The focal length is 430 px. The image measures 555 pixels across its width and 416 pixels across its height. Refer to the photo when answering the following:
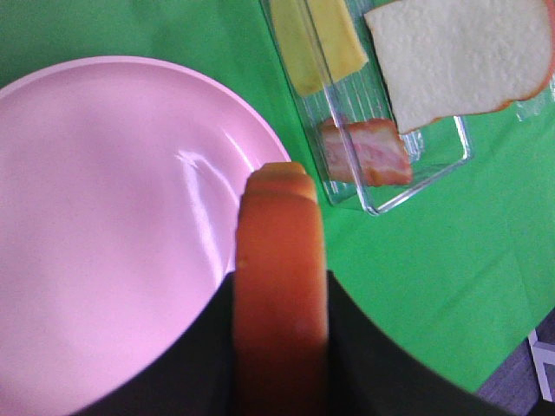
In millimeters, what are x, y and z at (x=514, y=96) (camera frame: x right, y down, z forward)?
(169, -65, 305)

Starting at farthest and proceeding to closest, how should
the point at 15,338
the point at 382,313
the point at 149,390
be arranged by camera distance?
the point at 382,313 → the point at 15,338 → the point at 149,390

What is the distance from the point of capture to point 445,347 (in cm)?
40.4

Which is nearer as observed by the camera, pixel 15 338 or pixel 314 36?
pixel 15 338

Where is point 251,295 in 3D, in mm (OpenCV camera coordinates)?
(-5, 21, 84)

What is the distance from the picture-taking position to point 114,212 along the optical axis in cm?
24.2

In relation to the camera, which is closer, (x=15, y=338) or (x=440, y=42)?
(x=15, y=338)

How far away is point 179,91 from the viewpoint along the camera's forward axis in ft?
0.832

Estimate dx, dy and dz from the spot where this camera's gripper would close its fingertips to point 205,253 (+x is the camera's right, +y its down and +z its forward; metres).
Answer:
(-0.043, 0.008, 0.146)

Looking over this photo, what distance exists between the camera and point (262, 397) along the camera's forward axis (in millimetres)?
81

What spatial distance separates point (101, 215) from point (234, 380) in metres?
0.182

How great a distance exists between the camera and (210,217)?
0.269 meters

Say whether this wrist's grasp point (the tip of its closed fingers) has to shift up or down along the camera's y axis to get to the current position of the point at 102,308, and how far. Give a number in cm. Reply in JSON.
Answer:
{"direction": "down", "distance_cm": 3.4}

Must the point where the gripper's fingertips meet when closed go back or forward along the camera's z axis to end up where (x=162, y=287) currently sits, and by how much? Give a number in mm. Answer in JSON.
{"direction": "forward", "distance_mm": 132}

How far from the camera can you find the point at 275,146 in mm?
276

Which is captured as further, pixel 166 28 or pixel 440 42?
pixel 440 42

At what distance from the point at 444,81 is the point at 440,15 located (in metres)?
0.049

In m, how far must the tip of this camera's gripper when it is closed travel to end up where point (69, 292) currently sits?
0.153

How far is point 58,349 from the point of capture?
0.220 m

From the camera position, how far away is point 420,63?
1.137ft

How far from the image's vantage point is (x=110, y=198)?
0.241 metres

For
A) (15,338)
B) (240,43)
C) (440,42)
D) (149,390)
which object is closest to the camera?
(149,390)

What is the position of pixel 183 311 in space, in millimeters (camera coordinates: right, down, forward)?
(-56, 74, 259)

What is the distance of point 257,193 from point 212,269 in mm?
181

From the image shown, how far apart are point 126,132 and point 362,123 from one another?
0.477 ft

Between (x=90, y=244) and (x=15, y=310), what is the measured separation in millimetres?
46

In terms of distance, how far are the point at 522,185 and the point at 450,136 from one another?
182mm
